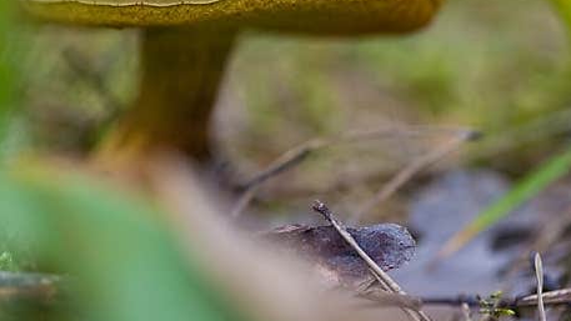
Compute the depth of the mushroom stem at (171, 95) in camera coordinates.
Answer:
Looks like 0.25 metres.
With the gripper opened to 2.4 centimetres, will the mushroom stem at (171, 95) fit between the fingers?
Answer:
Yes
